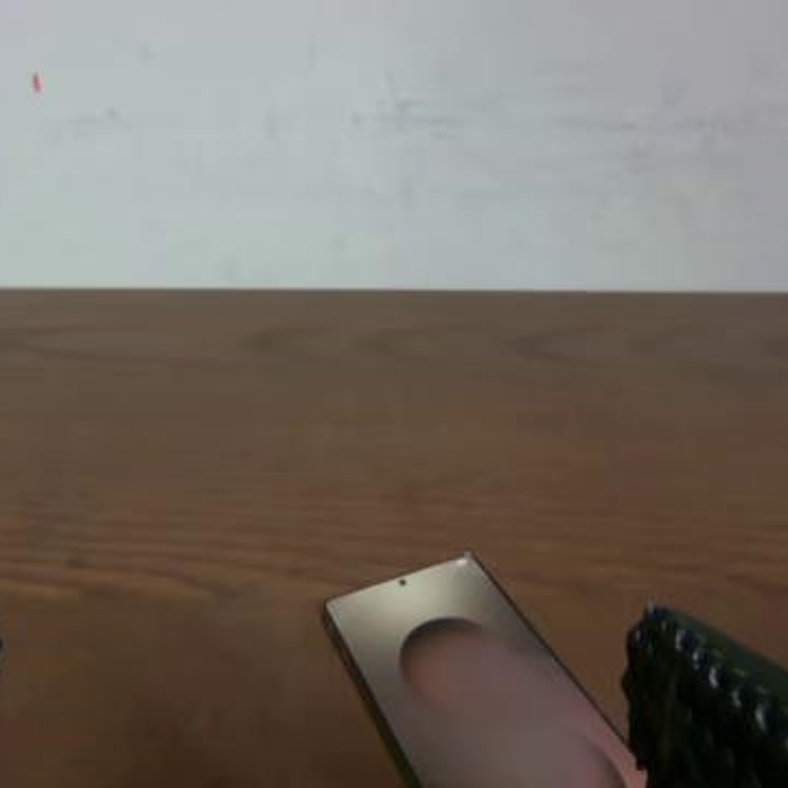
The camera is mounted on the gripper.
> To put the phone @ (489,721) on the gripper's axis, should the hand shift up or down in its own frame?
down
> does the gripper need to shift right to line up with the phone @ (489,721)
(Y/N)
Y
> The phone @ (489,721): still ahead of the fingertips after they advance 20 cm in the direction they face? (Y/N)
N
